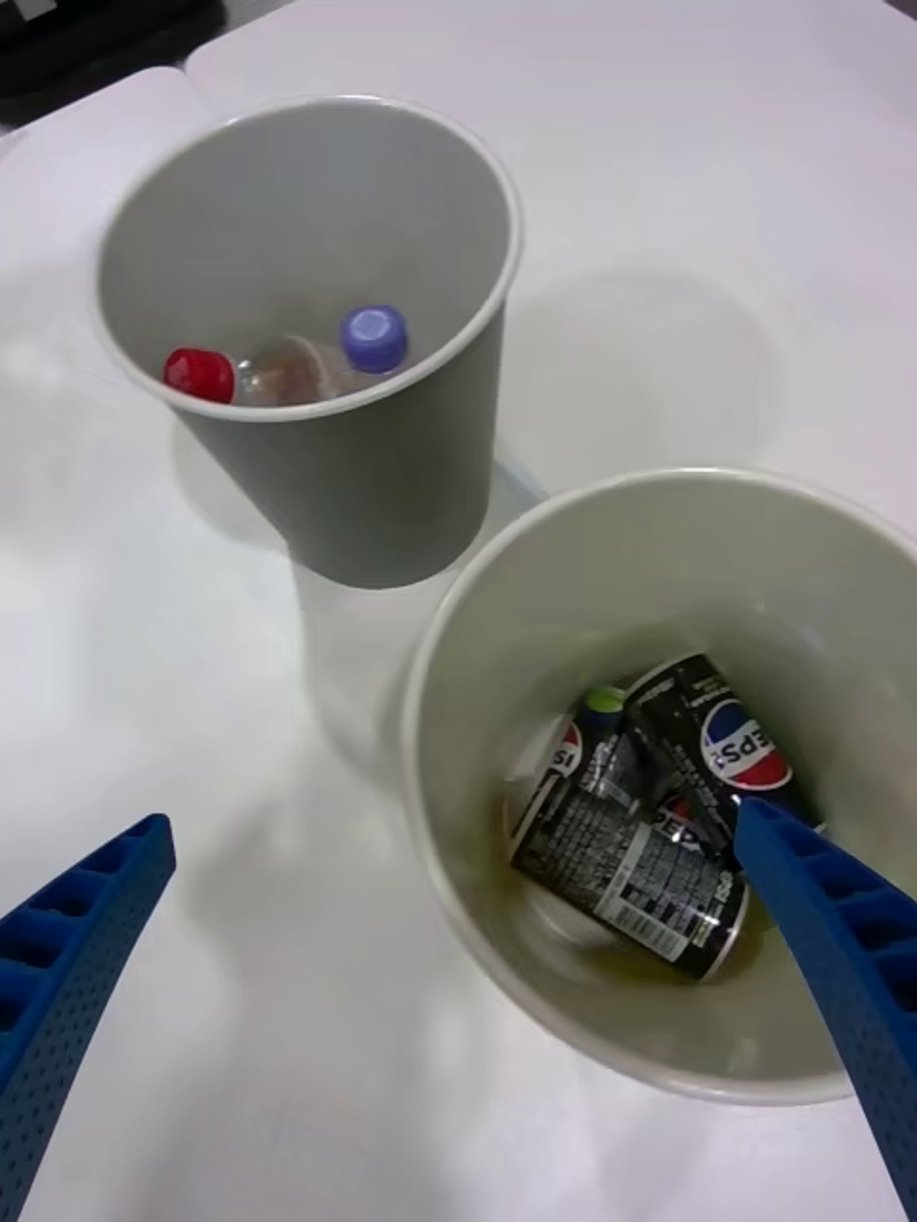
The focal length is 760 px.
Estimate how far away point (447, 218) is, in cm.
40.7
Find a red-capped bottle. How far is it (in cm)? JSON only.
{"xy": [195, 371], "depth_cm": 37.2}
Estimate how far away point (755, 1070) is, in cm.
22.0
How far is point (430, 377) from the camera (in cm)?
32.3
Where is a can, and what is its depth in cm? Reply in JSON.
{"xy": [669, 814], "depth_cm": 39.3}
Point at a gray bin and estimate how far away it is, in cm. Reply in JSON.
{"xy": [384, 497], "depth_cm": 40.2}
